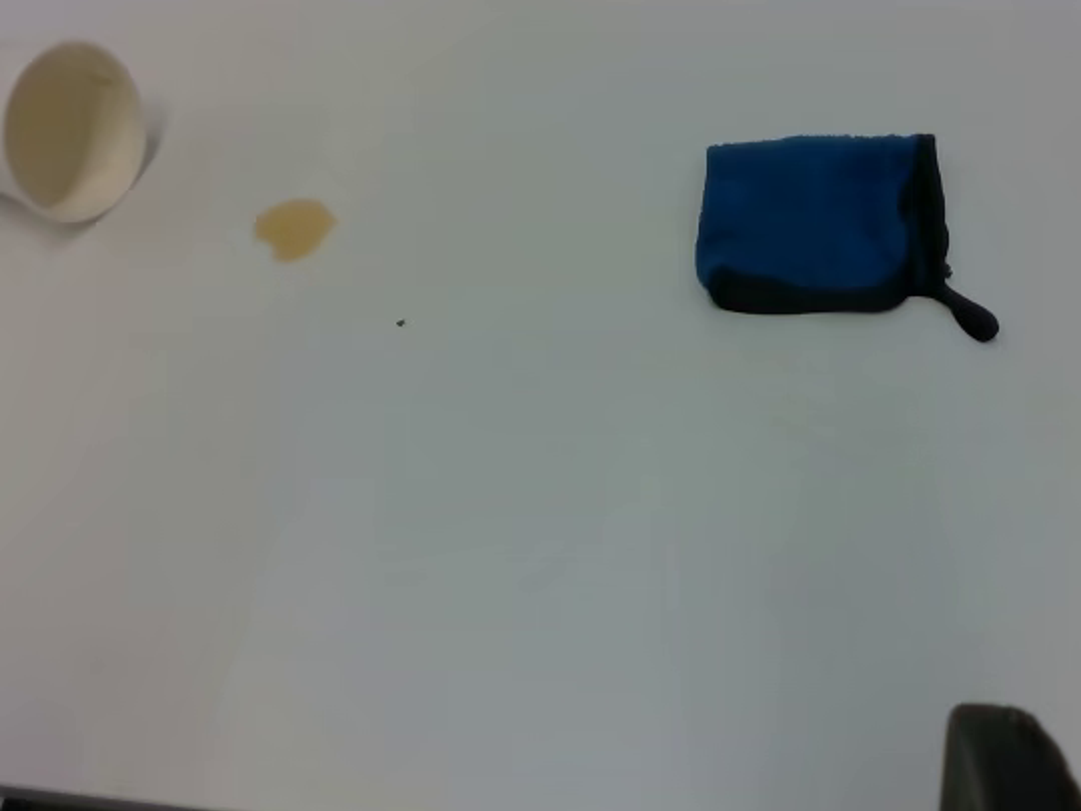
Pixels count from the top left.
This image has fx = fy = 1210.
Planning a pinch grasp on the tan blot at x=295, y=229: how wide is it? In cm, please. Roughly 3.7 centimetres.
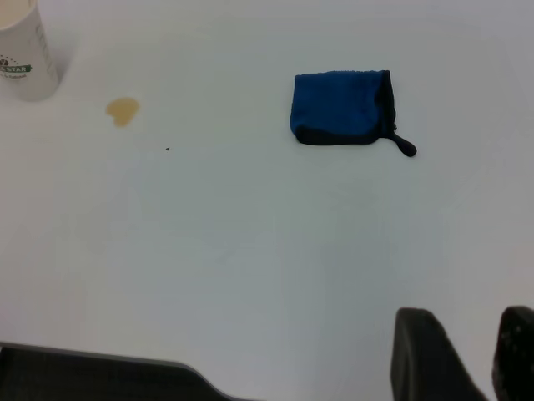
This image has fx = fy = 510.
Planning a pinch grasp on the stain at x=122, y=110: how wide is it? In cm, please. Roughly 3.8 centimetres.
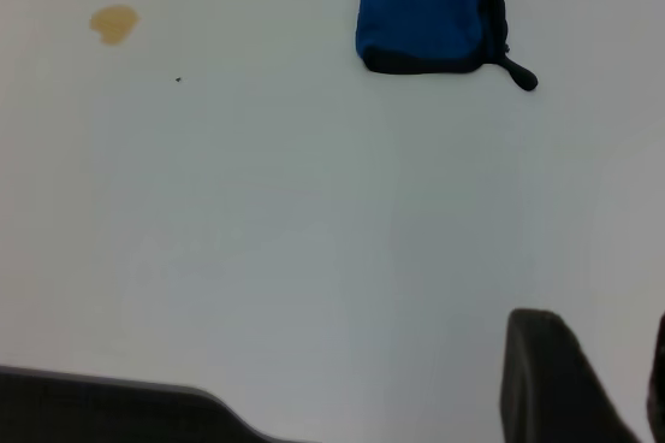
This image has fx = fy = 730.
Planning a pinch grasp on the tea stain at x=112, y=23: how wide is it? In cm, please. Roughly 4.0 centimetres.
